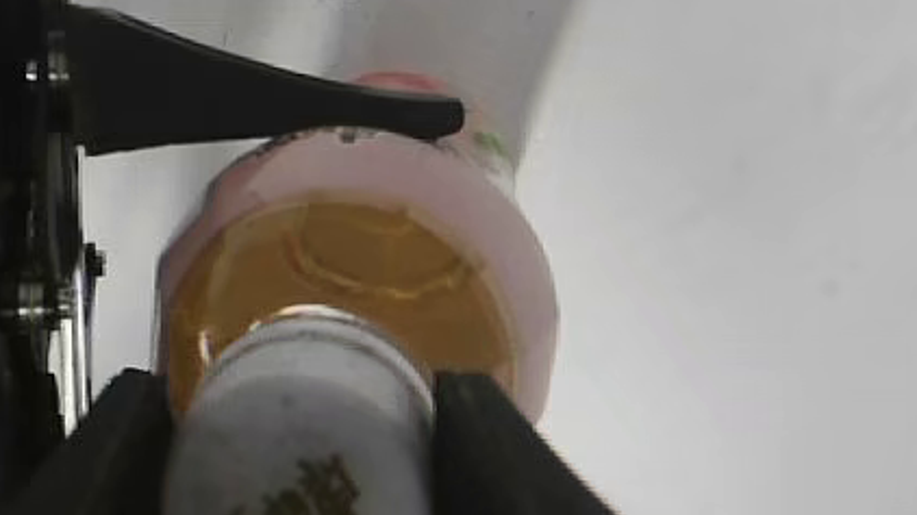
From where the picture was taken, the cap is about 10.9 centimetres away.
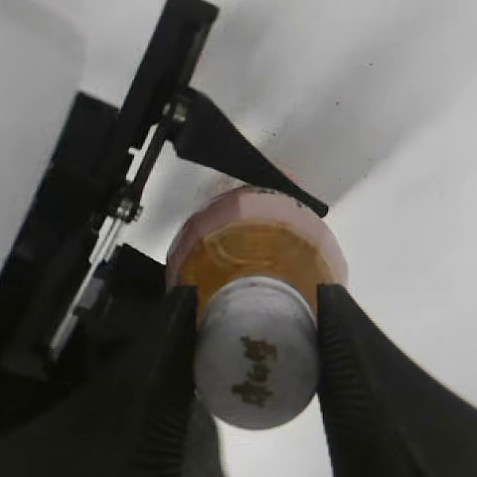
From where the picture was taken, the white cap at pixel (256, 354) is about 10.6 centimetres away.
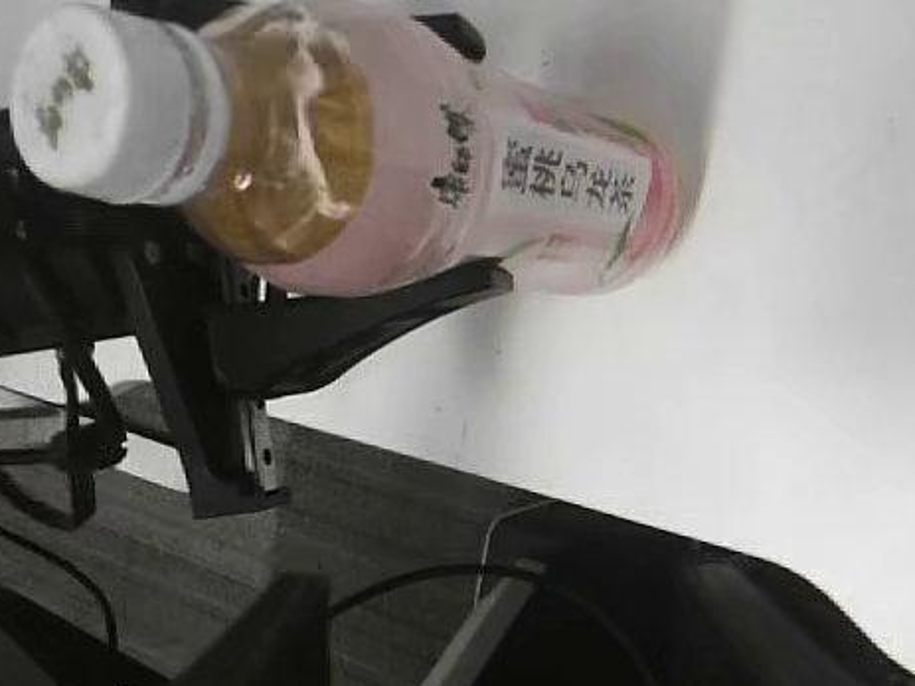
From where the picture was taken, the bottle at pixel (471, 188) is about 19.9 centimetres away.
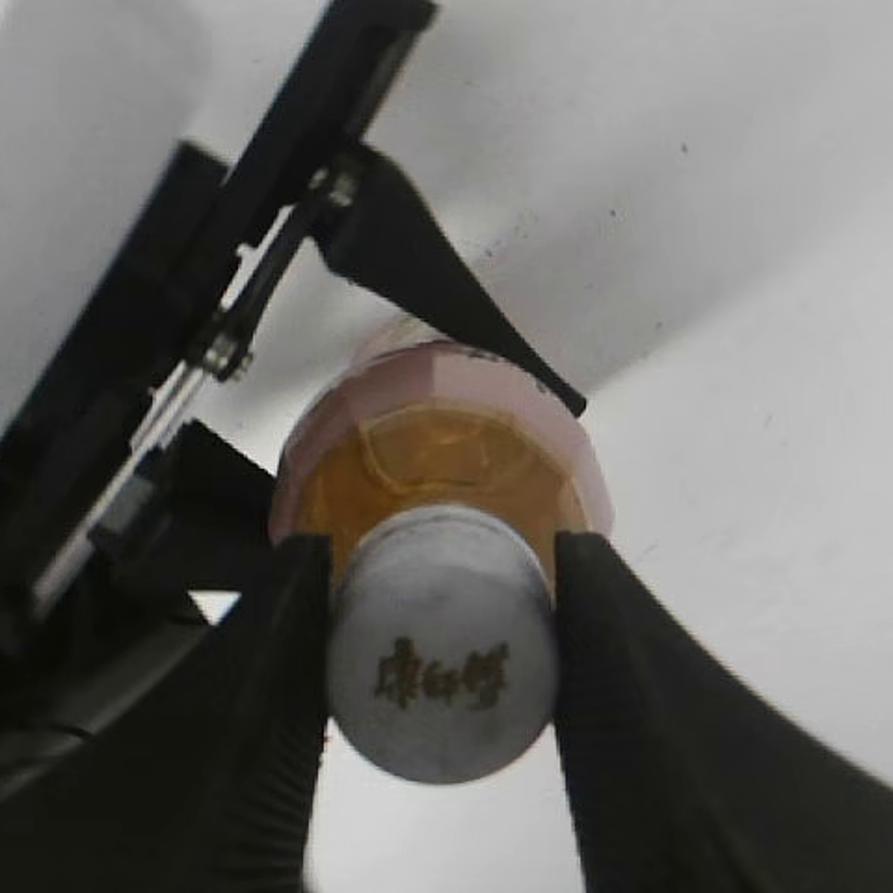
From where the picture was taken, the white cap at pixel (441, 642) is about 10.5 centimetres away.
